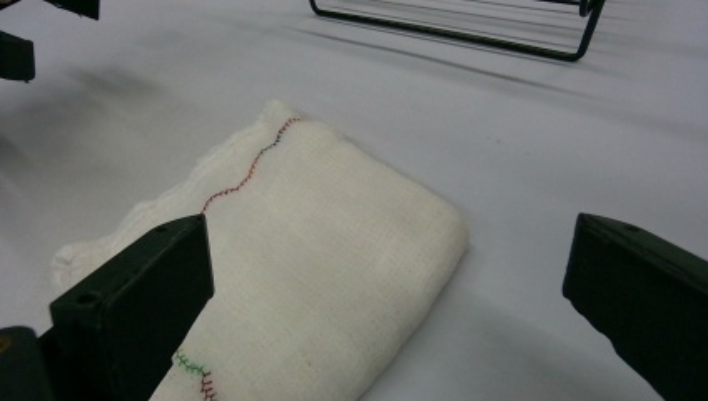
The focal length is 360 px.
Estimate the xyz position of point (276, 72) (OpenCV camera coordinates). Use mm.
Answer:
(-54, -89, 253)

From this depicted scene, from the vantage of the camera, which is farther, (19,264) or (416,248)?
(19,264)

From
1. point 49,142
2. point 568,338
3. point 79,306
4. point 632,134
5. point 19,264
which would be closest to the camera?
point 79,306

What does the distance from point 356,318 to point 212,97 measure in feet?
0.63

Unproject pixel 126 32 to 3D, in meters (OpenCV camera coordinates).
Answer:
(-0.221, -0.163, 0.350)

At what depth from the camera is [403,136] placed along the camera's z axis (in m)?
0.19

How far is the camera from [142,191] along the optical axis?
205mm

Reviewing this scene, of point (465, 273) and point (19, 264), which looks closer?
point (465, 273)

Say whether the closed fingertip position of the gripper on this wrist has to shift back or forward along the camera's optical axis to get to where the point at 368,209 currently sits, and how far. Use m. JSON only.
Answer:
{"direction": "forward", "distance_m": 0.043}

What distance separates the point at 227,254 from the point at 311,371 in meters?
0.06

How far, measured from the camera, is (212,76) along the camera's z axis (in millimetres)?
267

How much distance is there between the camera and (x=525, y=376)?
0.379 feet

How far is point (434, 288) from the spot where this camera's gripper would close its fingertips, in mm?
40

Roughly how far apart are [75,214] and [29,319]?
6.1 cm

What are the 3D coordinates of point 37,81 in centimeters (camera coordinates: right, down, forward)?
(-28.2, -10.6, 32.2)

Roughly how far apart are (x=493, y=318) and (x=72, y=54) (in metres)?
0.42

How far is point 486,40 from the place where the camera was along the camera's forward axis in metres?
0.23

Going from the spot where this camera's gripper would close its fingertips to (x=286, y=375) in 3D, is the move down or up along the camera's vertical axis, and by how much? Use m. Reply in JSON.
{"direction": "down", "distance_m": 0.056}

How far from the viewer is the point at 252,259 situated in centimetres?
15.6

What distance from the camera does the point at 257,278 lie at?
15.0 centimetres

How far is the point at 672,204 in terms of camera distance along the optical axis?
0.461 ft

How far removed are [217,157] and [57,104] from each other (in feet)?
0.60

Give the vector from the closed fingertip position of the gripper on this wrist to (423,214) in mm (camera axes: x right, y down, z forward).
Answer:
(20, -1, 35)

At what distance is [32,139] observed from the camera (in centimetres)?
26.4

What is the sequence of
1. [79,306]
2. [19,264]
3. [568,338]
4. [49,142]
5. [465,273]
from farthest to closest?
1. [49,142]
2. [19,264]
3. [465,273]
4. [568,338]
5. [79,306]

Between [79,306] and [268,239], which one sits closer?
[79,306]

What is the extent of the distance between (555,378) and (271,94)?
21.3 centimetres
